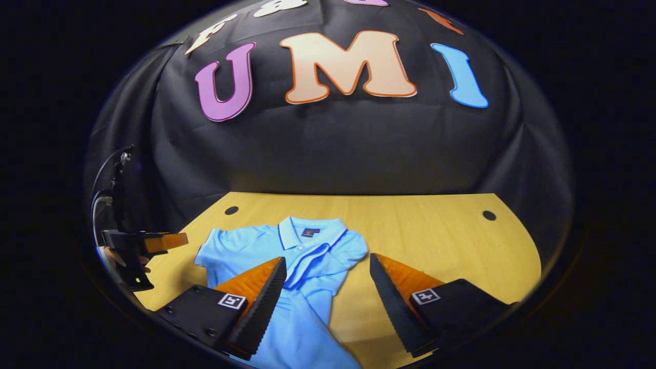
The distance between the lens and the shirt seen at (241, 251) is 310 mm.
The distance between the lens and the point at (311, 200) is 504 mm.
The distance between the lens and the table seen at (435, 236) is 289 mm.
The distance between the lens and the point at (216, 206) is 489 mm.
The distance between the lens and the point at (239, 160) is 501 mm.
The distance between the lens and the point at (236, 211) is 459 mm.
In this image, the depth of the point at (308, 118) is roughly 404 mm.
